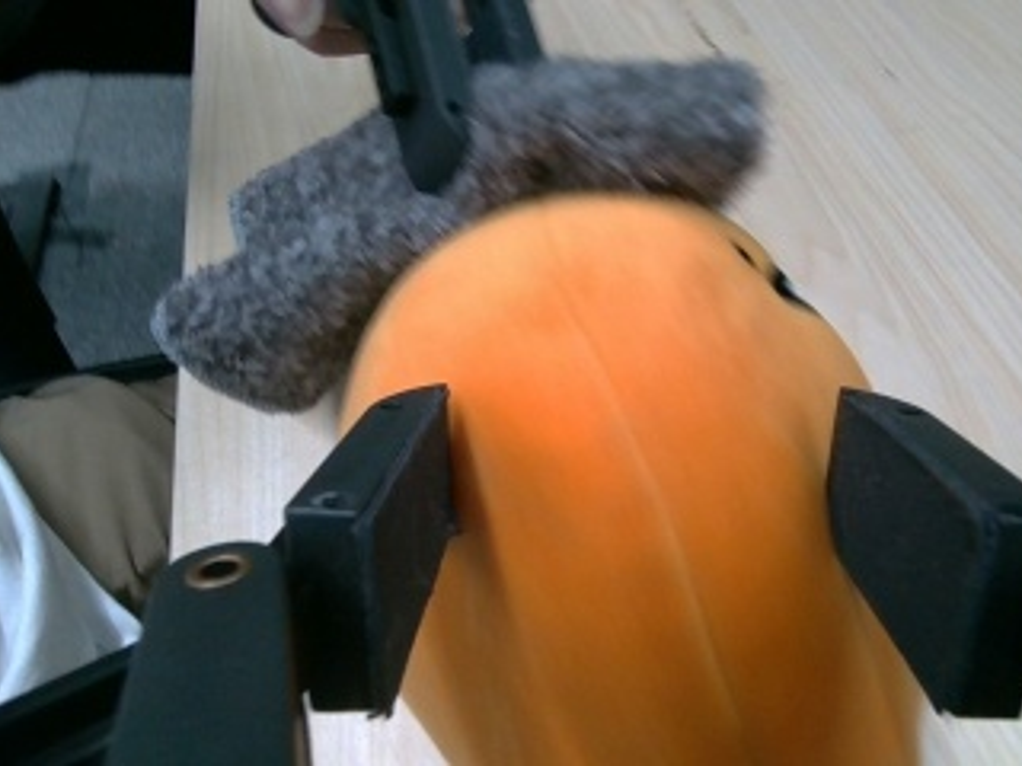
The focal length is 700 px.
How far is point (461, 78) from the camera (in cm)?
13.5
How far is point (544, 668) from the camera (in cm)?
8.7
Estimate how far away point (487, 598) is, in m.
0.091
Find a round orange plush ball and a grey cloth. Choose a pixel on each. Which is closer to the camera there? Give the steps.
Round orange plush ball: pixel (653, 633), depth ≈ 8.4 cm
Grey cloth: pixel (582, 126), depth ≈ 12.9 cm
Depths: 8.4 < 12.9
Closer: round orange plush ball
